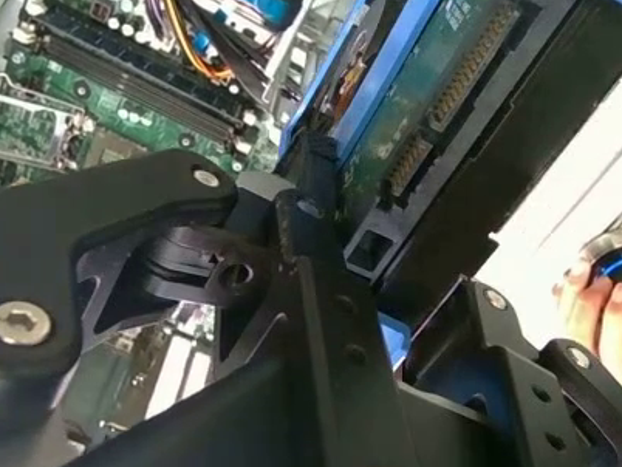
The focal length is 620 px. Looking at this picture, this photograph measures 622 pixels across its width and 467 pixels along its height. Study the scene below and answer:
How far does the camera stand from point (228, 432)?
0.070 metres

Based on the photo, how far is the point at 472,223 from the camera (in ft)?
0.402

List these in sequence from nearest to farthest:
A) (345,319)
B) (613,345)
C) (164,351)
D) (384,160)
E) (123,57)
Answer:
(345,319) < (384,160) < (123,57) < (613,345) < (164,351)

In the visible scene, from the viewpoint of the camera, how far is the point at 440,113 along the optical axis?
114 mm

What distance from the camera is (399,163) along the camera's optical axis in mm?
121

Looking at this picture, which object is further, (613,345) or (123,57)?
(613,345)

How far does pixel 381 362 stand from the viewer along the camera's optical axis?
81 millimetres

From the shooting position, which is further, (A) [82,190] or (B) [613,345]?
(B) [613,345]

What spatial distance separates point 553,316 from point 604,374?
41.6 centimetres

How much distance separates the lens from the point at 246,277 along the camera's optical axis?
0.109m

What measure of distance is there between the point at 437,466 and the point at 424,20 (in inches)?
3.66

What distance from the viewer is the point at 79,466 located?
2.35 inches

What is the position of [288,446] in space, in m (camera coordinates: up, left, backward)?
(-0.025, 0.003, -0.072)

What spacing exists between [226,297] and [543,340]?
18.69 inches

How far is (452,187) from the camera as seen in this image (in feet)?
0.391

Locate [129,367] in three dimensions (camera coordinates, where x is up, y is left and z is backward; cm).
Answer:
(-10.3, 13.9, -47.5)

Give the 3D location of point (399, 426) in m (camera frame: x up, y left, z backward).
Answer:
(-0.023, -0.011, -0.073)

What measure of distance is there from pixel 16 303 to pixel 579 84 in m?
0.095

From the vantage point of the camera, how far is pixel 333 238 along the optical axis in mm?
114

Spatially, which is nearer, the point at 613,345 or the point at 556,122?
the point at 556,122

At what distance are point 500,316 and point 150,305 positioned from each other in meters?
0.064

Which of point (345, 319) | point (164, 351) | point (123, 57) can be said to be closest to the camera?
point (345, 319)

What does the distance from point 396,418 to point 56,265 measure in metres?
0.045
